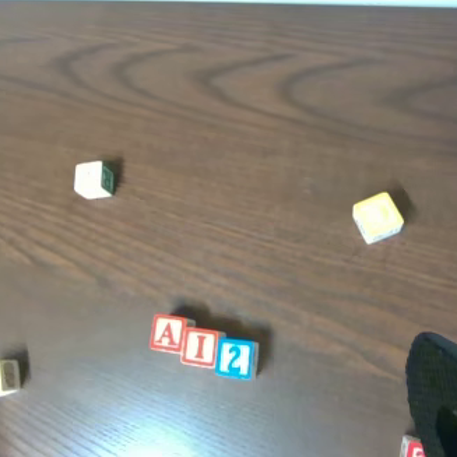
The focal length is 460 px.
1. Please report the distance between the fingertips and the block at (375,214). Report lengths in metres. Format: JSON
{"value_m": 0.321}
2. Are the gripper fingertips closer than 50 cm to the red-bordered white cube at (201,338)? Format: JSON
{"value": true}
